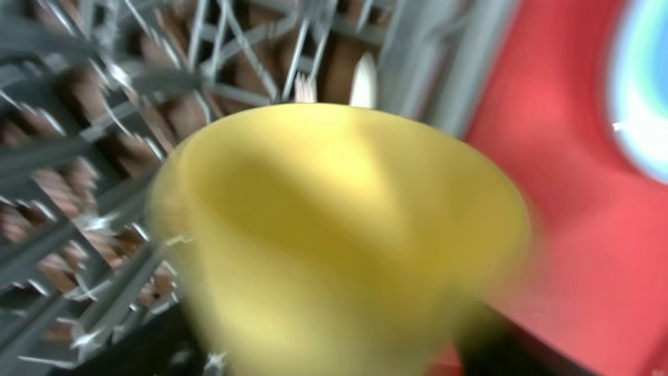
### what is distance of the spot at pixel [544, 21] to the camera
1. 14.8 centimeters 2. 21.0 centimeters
2

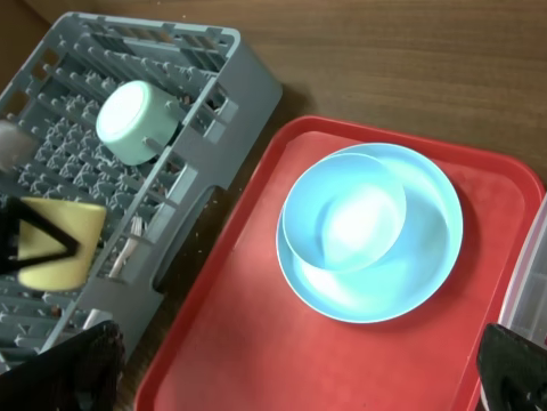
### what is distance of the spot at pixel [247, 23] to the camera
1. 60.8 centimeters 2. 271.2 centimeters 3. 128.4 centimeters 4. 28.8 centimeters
1

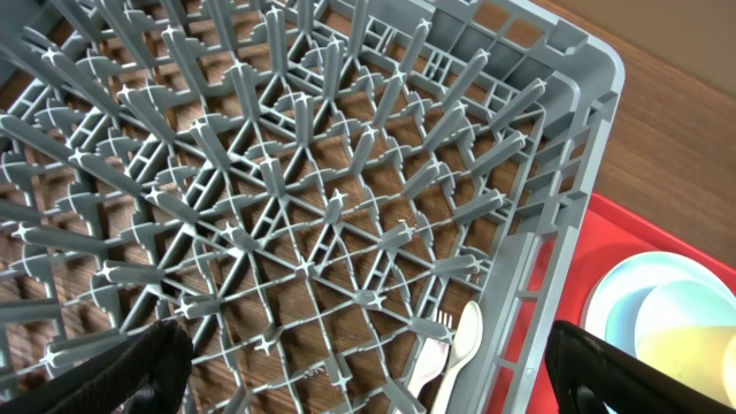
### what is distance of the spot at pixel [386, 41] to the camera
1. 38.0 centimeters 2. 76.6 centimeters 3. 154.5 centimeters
1

